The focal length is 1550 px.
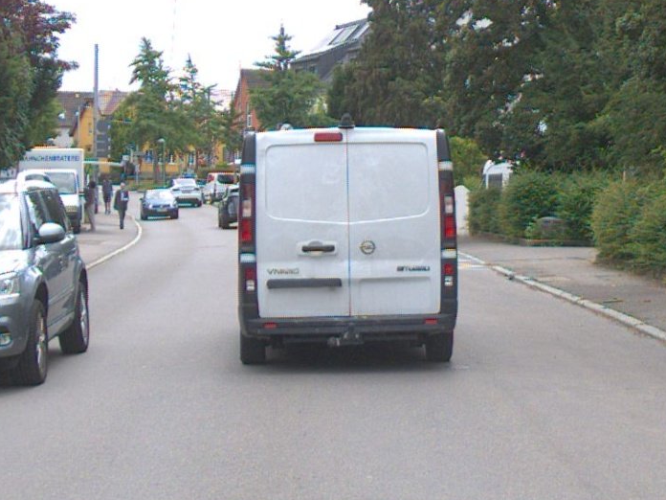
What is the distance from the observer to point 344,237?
12.3 metres

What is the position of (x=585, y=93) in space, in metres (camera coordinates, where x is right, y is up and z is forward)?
(6.36, 3.76, 38.63)

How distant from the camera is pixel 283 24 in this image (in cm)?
7122

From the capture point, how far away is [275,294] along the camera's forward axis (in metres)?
12.3

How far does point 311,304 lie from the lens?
12.3 metres

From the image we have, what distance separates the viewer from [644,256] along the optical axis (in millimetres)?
26674

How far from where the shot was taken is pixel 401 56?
72858mm

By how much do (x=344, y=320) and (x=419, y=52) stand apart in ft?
208

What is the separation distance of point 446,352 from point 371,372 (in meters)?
0.78

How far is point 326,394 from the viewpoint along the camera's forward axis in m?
11.4

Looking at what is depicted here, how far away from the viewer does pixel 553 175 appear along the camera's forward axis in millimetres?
39168

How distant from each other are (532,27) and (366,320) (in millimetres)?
30324

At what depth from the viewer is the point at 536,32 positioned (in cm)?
4333

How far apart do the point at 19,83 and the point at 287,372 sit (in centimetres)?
1731

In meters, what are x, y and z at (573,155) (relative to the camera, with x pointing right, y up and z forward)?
(6.37, 2.37, 40.69)

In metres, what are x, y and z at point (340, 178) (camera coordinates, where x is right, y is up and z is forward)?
(0.06, 0.54, 12.36)
